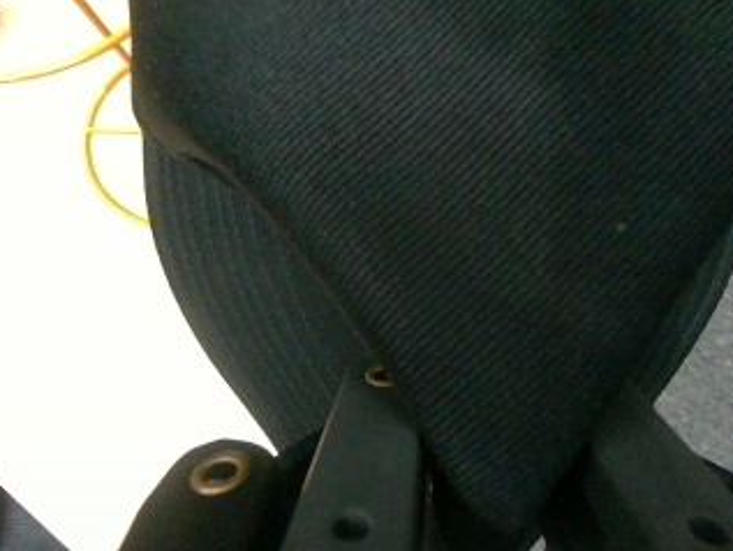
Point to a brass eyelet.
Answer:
[375,376]

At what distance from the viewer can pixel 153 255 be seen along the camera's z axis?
38.4 centimetres

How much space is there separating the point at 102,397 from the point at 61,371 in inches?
1.42

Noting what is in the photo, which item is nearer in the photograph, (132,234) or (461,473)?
(461,473)

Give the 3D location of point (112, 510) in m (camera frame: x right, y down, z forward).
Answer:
(-0.167, 0.155, 0.344)

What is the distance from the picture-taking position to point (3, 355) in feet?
1.227

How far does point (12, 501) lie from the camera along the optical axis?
391mm

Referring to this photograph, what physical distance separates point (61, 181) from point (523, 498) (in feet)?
1.422

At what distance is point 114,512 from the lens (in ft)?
1.128

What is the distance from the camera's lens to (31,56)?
42.9 centimetres

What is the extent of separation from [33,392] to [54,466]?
0.053 meters

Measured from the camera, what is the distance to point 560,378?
63 mm

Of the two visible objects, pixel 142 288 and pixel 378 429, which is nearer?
pixel 378 429

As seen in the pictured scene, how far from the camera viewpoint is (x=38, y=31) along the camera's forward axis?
0.435 meters

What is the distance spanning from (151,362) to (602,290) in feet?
1.175

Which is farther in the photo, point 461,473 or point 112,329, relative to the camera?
point 112,329

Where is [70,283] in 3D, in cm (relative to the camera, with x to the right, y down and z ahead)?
(-21.5, 0.6, 38.3)

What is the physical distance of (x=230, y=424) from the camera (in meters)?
0.351
